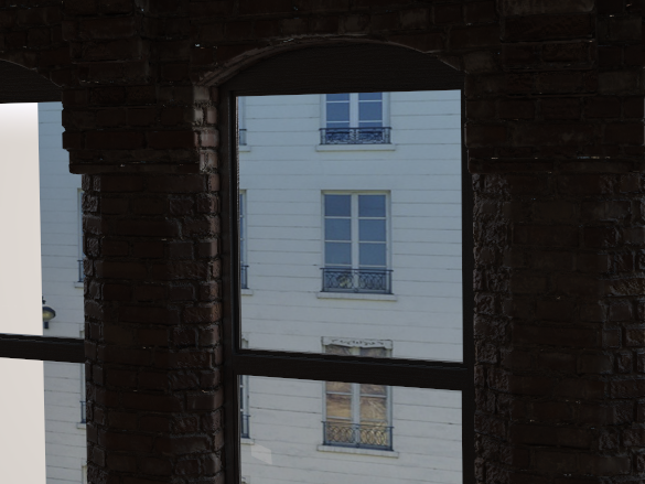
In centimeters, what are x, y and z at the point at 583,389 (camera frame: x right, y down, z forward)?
(80, 45, 300)

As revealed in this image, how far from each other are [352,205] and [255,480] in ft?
3.50

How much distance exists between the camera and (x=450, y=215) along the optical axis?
3.29 metres

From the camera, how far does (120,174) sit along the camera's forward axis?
3.48 meters

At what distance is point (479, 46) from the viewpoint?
9.73 feet

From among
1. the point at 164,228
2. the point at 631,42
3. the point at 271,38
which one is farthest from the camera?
the point at 164,228

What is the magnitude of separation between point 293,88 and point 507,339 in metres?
1.14

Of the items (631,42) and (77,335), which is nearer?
(631,42)

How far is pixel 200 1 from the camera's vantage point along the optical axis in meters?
3.27

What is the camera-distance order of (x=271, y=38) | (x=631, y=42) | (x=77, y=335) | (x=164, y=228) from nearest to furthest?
(x=631, y=42), (x=271, y=38), (x=164, y=228), (x=77, y=335)

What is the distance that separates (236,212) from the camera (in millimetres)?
3546

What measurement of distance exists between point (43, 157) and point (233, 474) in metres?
1.42

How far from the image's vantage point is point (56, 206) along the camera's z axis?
12.5 ft

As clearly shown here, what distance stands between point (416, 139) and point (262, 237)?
668 millimetres

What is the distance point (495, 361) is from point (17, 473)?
2.03 m

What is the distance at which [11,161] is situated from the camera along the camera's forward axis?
12.7 ft

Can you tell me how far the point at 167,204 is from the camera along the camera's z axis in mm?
3436

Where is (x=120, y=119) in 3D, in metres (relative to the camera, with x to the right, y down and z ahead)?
(-0.71, -0.43, 3.41)

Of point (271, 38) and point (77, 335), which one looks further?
point (77, 335)

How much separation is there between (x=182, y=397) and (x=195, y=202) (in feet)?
2.27

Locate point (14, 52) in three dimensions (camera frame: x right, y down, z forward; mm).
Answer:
(-1121, -691, 3532)

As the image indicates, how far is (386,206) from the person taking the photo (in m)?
3.36
